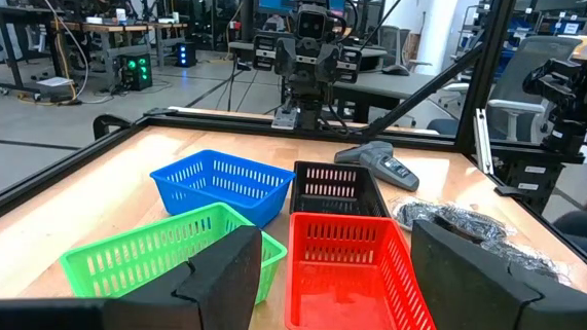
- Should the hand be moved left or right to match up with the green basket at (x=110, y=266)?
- Measured against the claw, the green basket at (x=110, y=266) lies left.
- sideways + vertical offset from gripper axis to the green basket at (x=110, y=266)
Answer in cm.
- In the gripper frame, pointing the fingers straight at the green basket at (x=110, y=266) calls for a shift of 18.1 centimeters to the left and 12.1 centimeters down.
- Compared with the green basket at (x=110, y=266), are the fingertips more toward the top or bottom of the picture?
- The fingertips are closer to the top edge than the green basket at (x=110, y=266).
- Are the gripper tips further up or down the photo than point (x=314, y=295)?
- The gripper tips are further up in the photo.
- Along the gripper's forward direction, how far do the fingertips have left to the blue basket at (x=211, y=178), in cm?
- To be level with the blue basket at (x=211, y=178), the gripper must still advance 37.8 centimeters.
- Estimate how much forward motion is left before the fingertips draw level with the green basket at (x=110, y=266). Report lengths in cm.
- The approach depth from the fingertips to the green basket at (x=110, y=266) is about 14.8 centimeters.
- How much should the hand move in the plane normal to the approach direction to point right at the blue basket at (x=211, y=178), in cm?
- Aligning the claw with the blue basket at (x=211, y=178) in the tool frame takes 15.3 centimeters to the left and 12.6 centimeters down.
